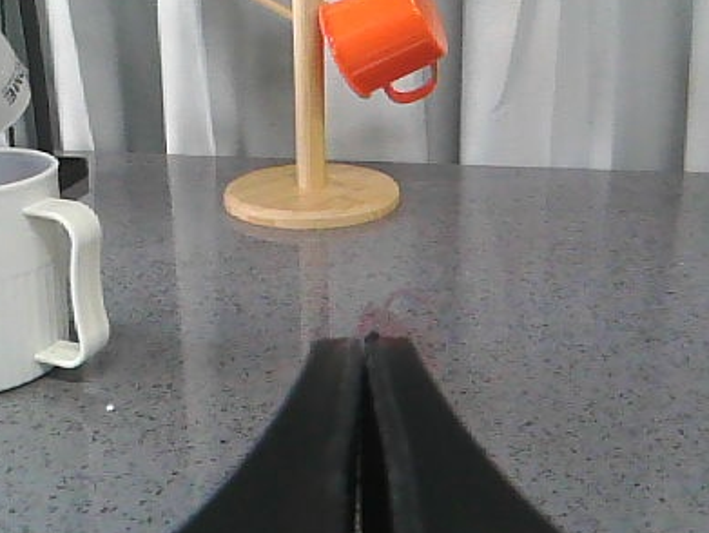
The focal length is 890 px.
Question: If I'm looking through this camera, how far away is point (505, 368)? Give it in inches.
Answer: 17.0

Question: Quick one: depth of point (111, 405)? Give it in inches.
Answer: 15.9

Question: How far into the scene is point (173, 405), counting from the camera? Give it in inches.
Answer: 15.9

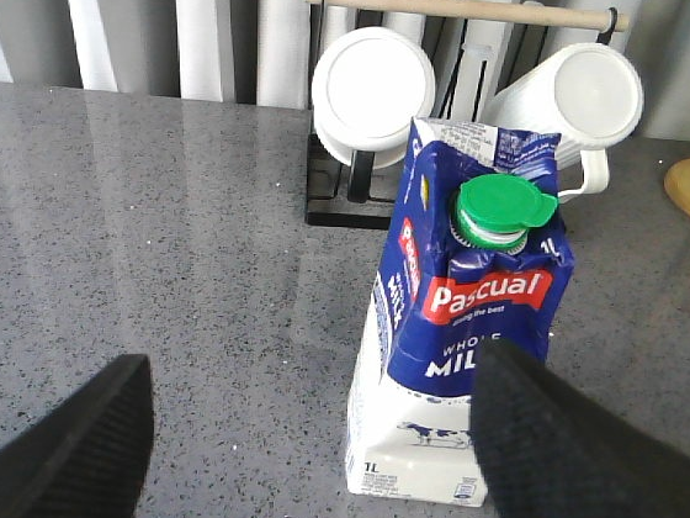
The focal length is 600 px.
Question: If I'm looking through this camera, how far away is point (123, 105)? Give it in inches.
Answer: 24.8

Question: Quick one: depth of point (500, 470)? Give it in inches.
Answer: 4.0

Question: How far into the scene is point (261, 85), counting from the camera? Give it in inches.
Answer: 25.9

